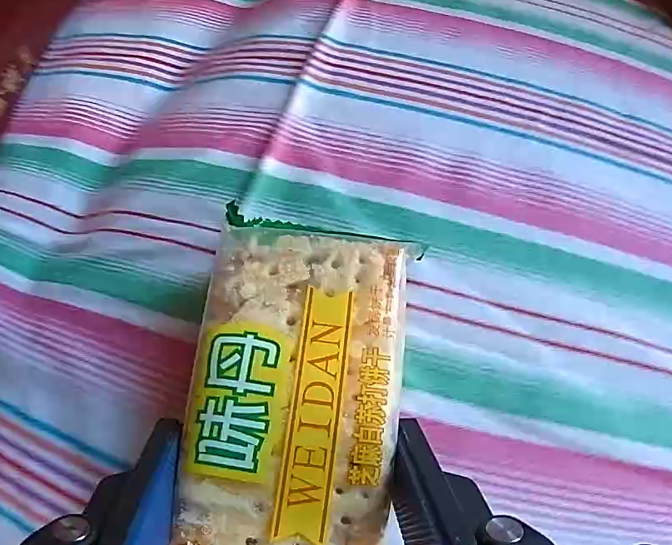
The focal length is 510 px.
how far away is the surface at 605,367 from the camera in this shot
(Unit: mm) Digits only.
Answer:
140
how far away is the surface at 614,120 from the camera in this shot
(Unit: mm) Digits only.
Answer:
190
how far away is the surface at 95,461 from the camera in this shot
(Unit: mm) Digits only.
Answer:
131
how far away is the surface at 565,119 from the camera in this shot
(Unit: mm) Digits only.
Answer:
190
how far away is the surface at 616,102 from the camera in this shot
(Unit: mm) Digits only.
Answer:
196
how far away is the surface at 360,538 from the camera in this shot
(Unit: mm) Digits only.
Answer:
97
